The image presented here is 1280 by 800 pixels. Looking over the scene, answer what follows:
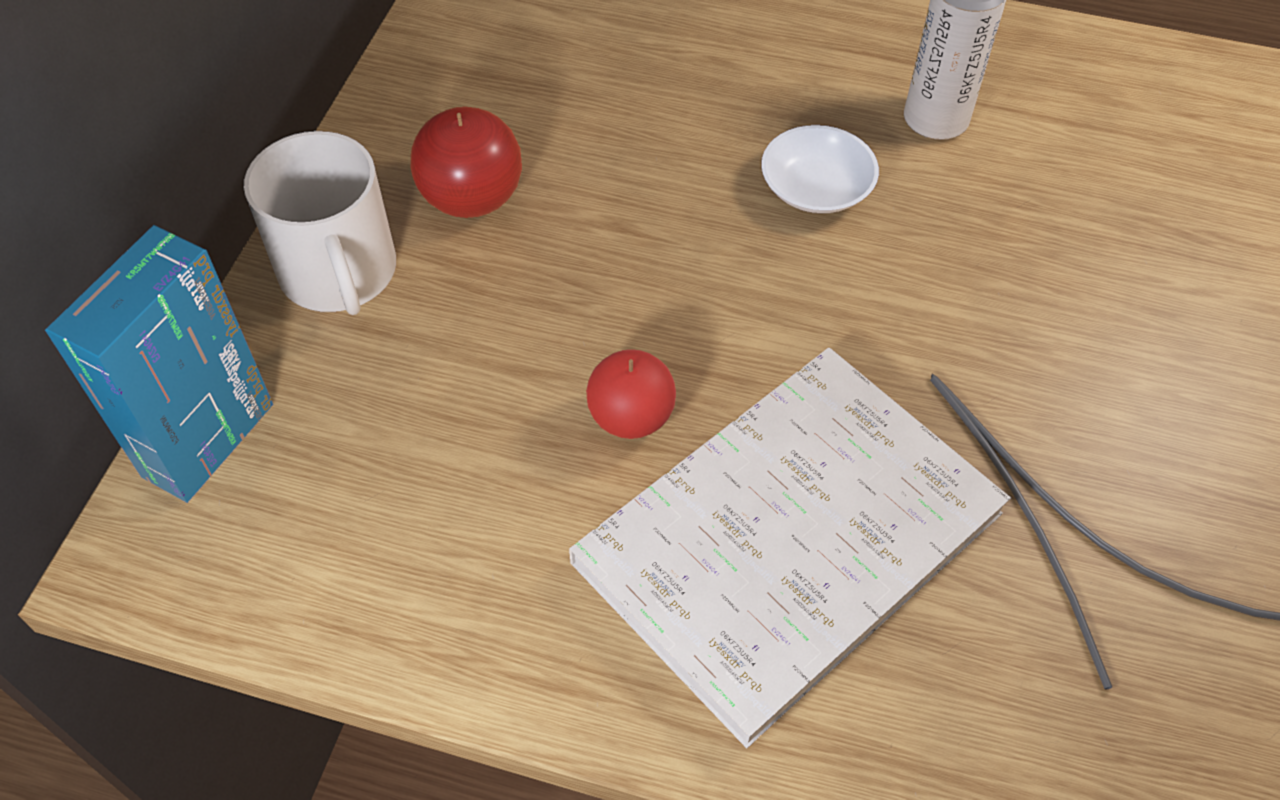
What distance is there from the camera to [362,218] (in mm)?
849

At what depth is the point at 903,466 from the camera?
80.7cm

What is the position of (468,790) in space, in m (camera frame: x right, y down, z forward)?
(-0.216, 0.493, 1.575)

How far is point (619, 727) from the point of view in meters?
0.732

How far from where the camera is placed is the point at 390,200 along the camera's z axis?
3.162ft

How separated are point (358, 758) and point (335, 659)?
91.2 centimetres

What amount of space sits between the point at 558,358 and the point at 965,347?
0.289 metres

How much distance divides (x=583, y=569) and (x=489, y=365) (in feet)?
0.575

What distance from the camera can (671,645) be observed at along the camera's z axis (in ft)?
2.421

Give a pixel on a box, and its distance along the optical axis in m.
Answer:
(164, 361), 0.732 m

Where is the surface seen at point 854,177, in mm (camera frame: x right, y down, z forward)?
(167, -173, 969)

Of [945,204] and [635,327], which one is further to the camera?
[945,204]

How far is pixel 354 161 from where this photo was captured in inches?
34.89

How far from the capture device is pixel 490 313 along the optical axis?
35.53 inches

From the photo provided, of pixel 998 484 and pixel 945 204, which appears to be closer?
pixel 998 484

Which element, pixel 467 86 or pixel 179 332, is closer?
pixel 179 332

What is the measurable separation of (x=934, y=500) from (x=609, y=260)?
11.89 inches

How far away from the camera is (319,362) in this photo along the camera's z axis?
878mm
